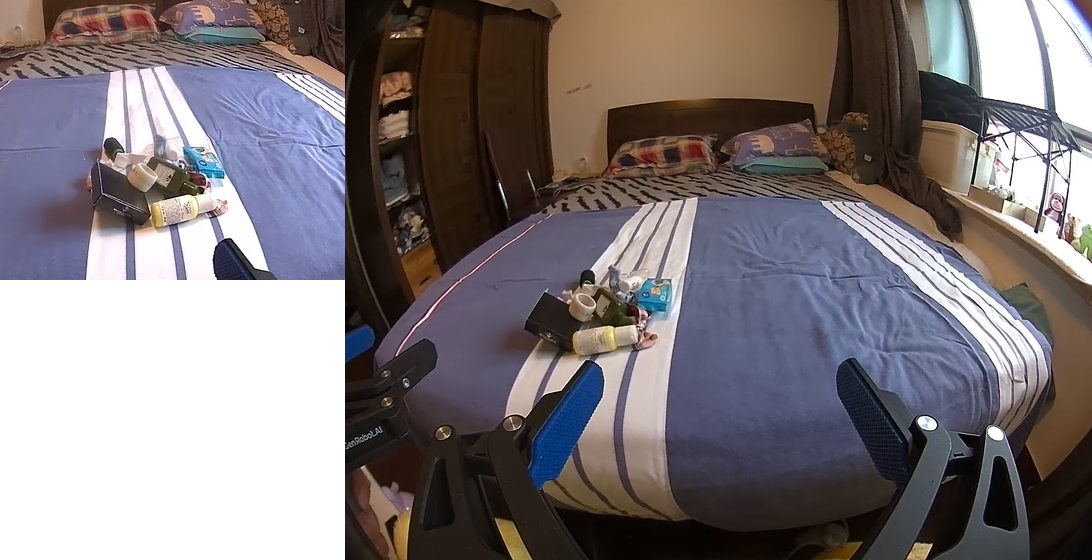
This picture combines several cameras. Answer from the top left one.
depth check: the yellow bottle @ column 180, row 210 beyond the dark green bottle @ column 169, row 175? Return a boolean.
false
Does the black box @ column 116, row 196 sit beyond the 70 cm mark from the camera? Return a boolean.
false
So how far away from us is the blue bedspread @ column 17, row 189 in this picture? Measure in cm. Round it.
38 cm
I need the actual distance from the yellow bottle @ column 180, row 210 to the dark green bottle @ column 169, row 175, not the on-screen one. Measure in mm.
68 mm
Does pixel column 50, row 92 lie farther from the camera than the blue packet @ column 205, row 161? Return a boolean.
true
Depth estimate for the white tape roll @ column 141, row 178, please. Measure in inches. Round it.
14 in
